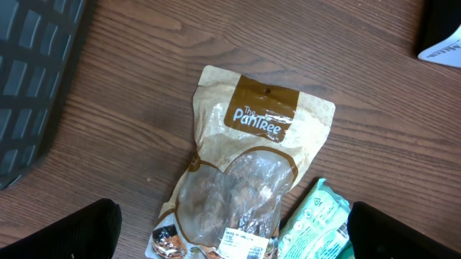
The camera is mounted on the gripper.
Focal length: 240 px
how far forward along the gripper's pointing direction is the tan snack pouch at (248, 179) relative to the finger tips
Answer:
12.9 cm
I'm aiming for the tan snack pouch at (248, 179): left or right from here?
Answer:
Right
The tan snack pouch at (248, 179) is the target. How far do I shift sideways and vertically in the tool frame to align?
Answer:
Right by 1.8 cm / down by 8.4 cm
